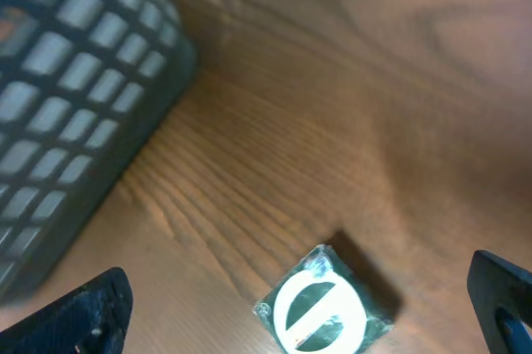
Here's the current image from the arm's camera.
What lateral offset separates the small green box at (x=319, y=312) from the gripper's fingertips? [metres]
Right 0.017 m
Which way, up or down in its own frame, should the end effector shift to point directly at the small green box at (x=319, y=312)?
Down
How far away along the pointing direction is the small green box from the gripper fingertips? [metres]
0.075 m
